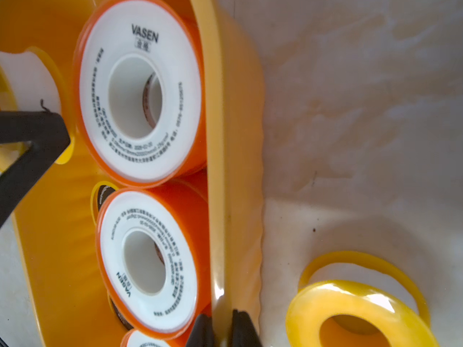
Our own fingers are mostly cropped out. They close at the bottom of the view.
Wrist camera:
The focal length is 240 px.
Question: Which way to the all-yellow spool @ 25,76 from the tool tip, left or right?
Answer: Left

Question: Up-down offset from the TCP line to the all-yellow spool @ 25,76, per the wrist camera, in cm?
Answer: Up by 8.0 cm

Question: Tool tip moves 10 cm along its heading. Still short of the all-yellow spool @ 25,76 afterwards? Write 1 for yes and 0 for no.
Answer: 0

